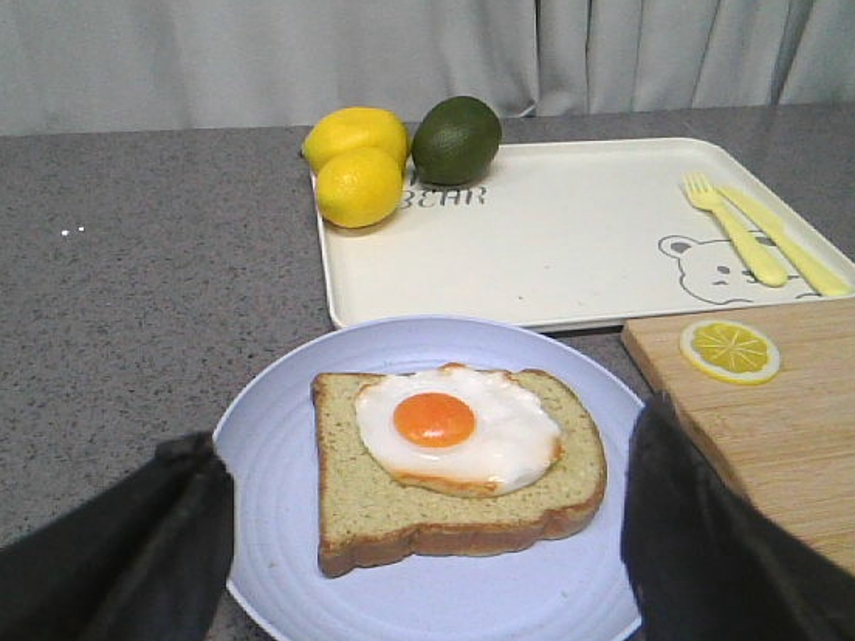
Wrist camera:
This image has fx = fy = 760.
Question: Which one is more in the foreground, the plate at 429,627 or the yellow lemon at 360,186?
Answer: the plate

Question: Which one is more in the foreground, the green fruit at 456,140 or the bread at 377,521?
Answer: the bread

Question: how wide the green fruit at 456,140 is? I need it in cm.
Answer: 6.3 cm

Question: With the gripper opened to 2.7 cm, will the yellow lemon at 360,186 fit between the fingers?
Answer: nope

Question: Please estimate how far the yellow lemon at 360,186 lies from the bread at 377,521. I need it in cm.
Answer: 28.5 cm

